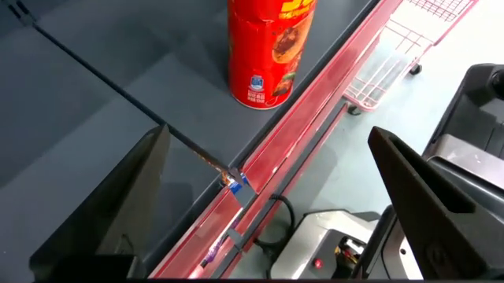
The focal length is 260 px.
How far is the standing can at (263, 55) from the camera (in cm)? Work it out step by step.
Real span ~ 5.9 cm
Endpoints: (229, 55), (302, 55)
Span in the image = 302 - 229 = 73 px
Depth = focal length * real span / span in the image = 260 * 5.9 / 73 = 21.0 cm
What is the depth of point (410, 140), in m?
1.380
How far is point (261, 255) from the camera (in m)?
0.993
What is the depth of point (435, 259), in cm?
8.3
